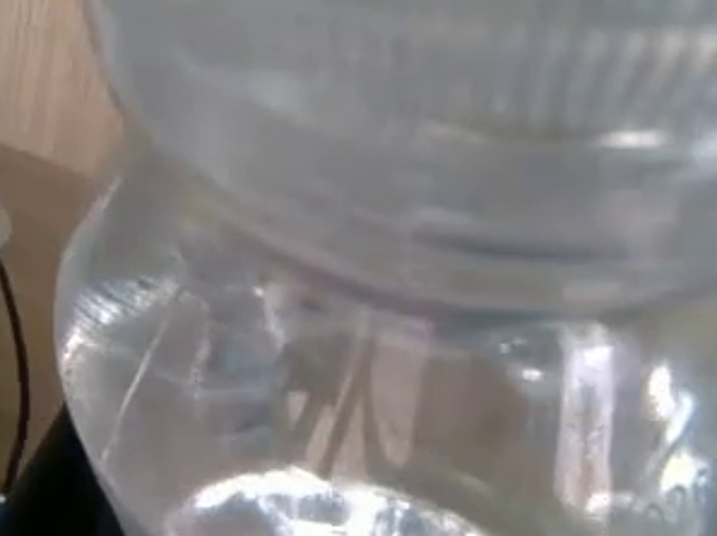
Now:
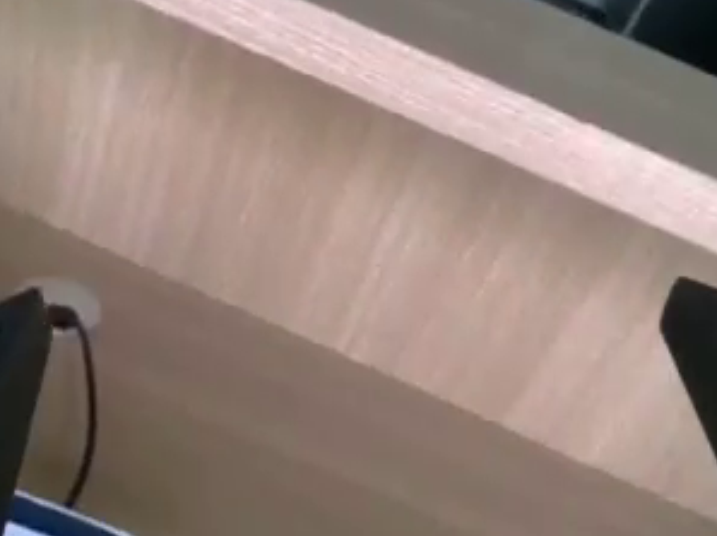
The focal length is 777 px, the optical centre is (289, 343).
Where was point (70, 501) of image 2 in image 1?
[12, 455]
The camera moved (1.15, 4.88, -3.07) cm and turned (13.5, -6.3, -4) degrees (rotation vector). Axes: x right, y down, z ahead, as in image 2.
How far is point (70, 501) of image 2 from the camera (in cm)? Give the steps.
Same point in image 1: (12, 455)
Lens distortion: small
With the camera's turn undone = (12, 455) rotated by (-13.5, 6.3, 4) degrees = (78, 627)
Shift in y = 627 - 501 = 126 px
Pixels from centre = 627 - 343 = 284 px
Depth = (focal length * move down - pixels from centre * move ahead) / shift = (777 * 4.88 - 284 * (-3.07)) / 126 = (3791.76 - (-871.88)) / 126 = 4663.64 / 126 = 37.0 cm
